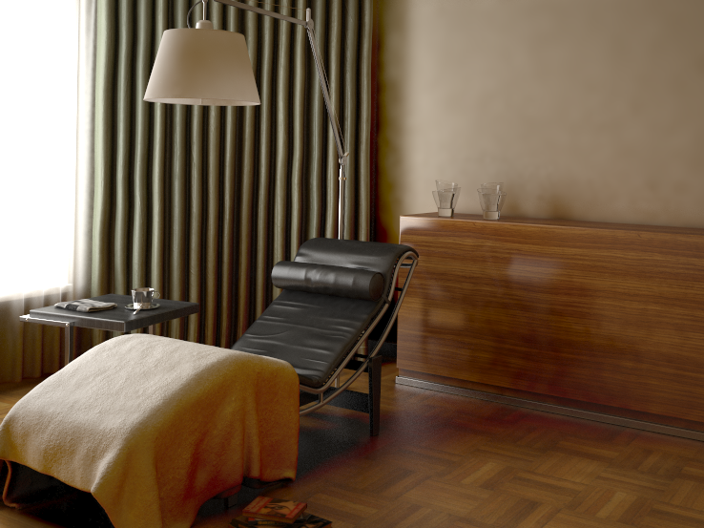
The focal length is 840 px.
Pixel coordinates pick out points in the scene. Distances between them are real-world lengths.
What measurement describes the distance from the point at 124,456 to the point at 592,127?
2818 mm

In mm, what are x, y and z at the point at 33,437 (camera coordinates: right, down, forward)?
(-1023, 551, 2884)

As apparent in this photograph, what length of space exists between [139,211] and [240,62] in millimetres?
1671

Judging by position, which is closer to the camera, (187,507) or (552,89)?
(187,507)

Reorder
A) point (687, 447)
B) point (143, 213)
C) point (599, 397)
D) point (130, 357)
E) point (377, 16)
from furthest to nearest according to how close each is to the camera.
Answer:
point (377, 16) → point (143, 213) → point (599, 397) → point (687, 447) → point (130, 357)

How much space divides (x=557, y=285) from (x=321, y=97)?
172cm

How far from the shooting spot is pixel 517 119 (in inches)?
177

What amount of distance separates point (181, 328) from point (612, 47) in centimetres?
275

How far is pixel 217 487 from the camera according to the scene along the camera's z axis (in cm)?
298

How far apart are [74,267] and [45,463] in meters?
1.96

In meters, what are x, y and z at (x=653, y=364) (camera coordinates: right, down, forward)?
(1.36, 0.45, 3.80)

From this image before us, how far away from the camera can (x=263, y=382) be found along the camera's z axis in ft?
10.3

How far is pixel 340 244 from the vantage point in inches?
160

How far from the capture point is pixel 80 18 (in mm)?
4467

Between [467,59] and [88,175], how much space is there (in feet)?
7.18

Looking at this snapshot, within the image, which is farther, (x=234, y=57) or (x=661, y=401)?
(x=661, y=401)

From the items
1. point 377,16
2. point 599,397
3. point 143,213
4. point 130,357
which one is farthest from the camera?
point 377,16

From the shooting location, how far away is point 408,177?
4942 millimetres

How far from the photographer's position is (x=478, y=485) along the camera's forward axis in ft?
10.6

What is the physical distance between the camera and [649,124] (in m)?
4.10

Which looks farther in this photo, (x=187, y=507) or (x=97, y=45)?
(x=97, y=45)

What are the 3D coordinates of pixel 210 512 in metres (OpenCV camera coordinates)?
(-0.47, 0.83, 3.01)

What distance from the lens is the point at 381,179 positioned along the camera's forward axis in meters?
5.05
